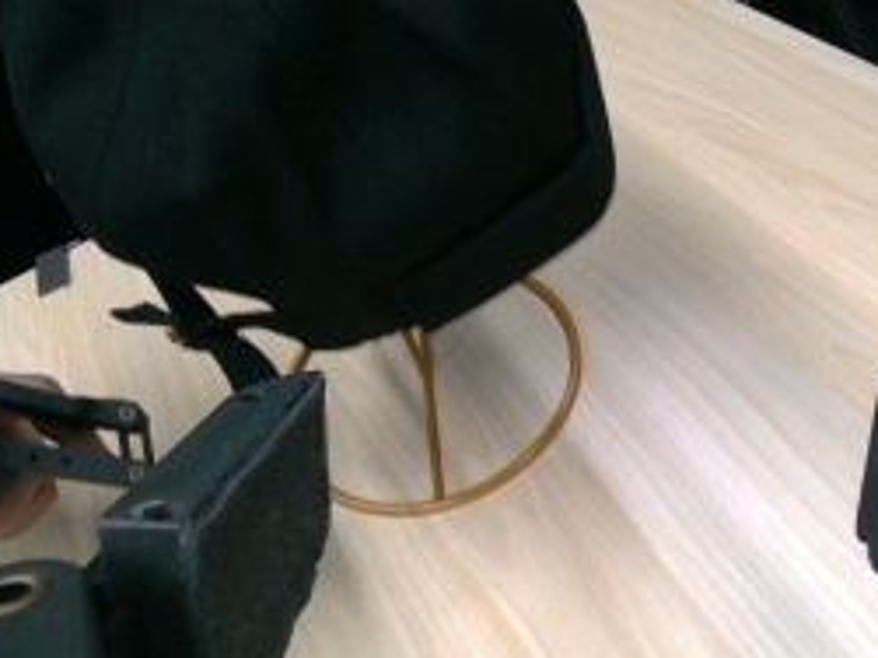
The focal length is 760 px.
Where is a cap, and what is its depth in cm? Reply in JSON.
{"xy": [309, 120], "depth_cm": 20.3}
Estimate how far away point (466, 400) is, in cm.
37.7
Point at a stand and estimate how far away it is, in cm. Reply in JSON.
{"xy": [480, 414], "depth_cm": 37.0}
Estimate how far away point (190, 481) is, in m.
0.071
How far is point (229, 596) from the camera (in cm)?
7.0
